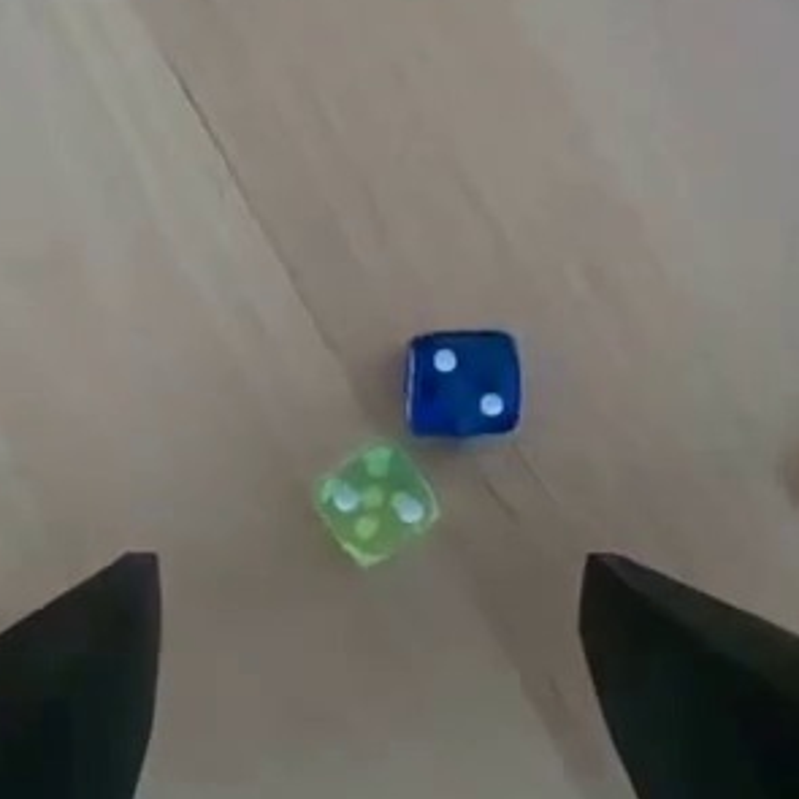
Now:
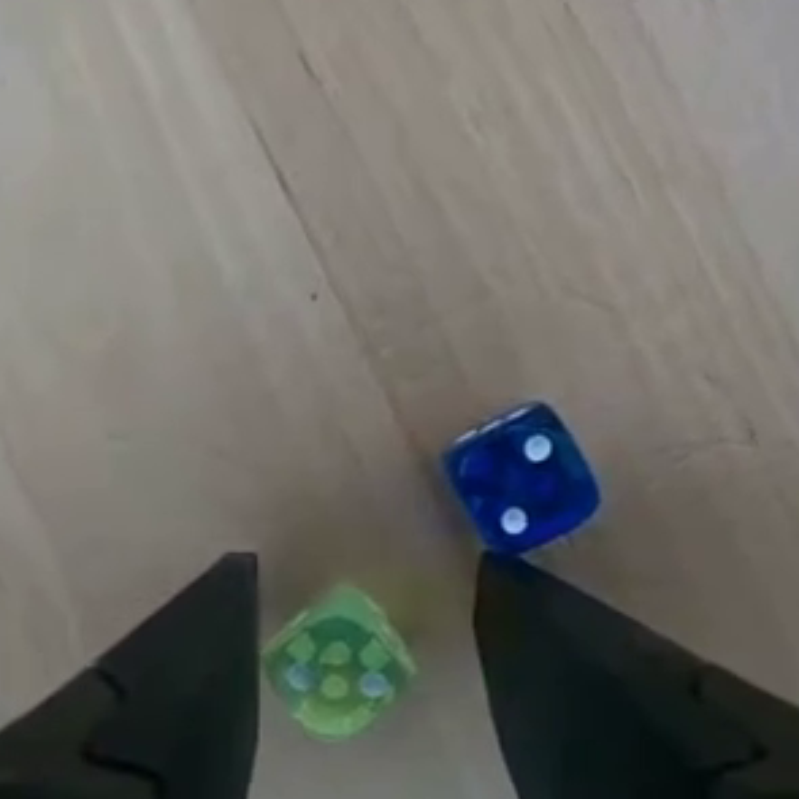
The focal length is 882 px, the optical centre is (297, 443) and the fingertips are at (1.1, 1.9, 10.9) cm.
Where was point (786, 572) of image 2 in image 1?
[638, 410]
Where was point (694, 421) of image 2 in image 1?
[552, 288]
